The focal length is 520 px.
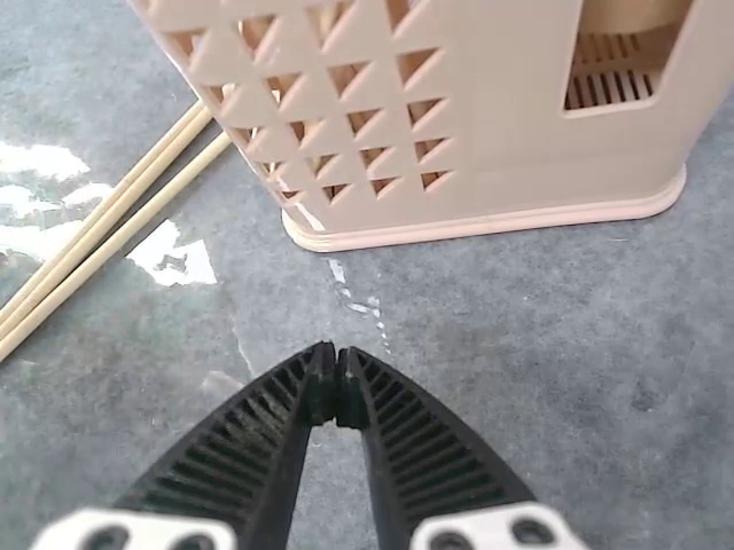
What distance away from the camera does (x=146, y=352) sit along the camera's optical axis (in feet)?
0.64

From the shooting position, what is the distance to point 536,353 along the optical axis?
168 millimetres

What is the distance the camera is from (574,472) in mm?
151

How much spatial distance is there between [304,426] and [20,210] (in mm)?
207

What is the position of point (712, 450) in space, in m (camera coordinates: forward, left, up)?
(0.147, -0.095, -0.050)

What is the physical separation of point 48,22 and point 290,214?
235 mm

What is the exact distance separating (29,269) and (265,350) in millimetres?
118

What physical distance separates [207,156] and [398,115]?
127 mm

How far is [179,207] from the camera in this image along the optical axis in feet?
0.72

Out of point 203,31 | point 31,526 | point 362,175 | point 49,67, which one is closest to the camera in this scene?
point 203,31

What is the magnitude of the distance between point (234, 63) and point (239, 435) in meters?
0.08

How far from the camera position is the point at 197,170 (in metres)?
0.23

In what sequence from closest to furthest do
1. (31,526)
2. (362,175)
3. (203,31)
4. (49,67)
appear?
(203,31), (362,175), (31,526), (49,67)

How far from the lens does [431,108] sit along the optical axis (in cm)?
13.0

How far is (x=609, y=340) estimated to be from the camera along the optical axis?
0.17 metres

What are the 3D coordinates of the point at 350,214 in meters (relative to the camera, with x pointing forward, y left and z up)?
(0.178, 0.010, 0.021)

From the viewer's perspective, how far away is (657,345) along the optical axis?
0.16m

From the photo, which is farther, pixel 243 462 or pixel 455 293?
pixel 455 293

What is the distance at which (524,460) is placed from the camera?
0.15 metres

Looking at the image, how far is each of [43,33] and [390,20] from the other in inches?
11.15

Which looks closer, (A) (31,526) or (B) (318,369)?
(B) (318,369)

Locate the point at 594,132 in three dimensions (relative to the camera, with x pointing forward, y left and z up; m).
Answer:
(0.141, -0.059, 0.039)

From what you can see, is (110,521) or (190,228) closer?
(110,521)
